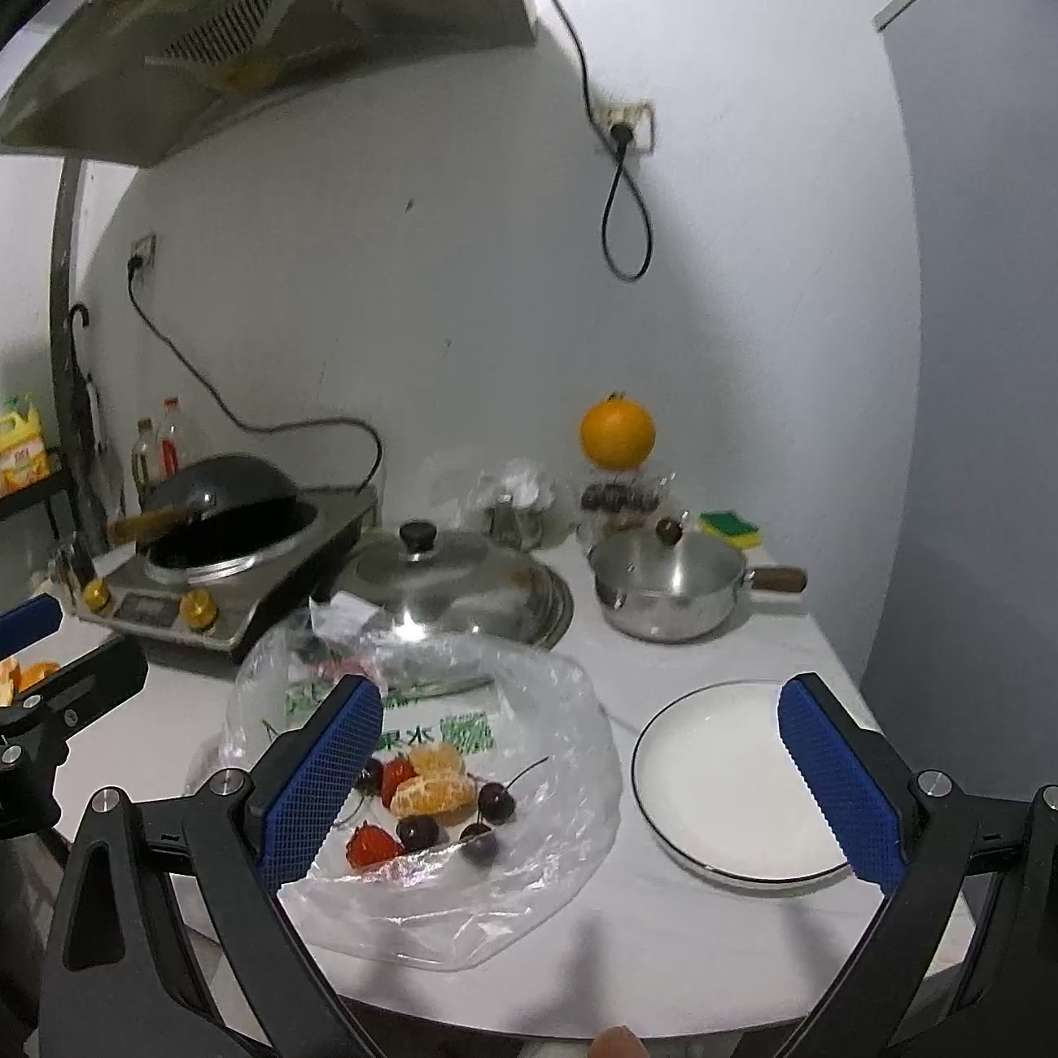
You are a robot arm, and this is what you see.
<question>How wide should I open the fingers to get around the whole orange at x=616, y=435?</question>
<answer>9 centimetres</answer>
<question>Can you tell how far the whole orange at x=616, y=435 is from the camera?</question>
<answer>59 centimetres</answer>
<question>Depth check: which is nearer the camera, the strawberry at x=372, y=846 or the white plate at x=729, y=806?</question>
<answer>the strawberry</answer>
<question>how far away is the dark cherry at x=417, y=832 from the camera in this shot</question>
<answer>26 centimetres</answer>
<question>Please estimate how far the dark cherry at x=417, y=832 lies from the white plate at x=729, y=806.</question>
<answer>21 centimetres</answer>
